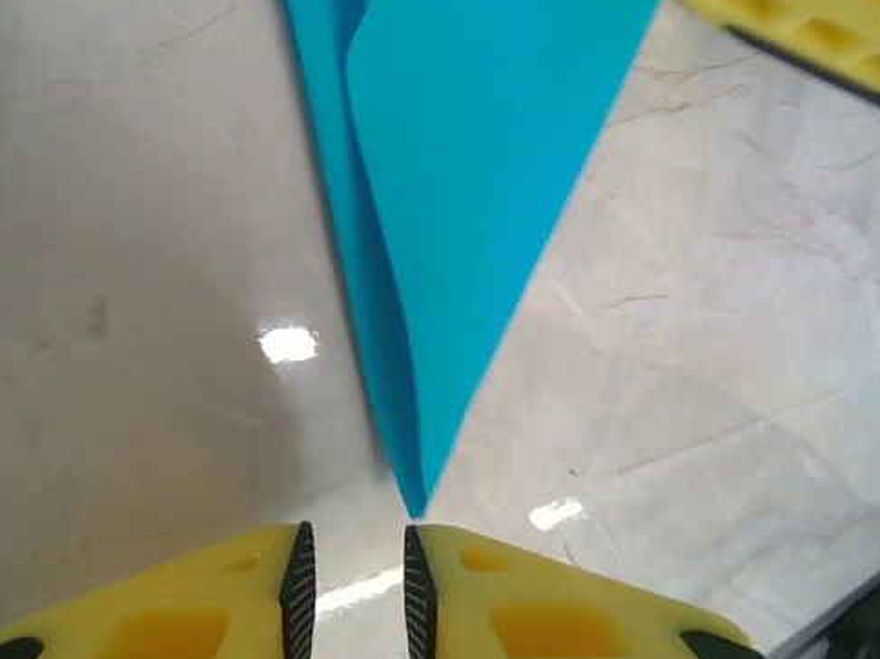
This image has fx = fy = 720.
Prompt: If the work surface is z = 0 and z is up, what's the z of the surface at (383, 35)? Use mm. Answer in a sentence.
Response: The surface at (383, 35) is 0 mm above the work surface.

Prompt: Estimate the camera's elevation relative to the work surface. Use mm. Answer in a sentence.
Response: The lens's height over the work surface is 76 mm.

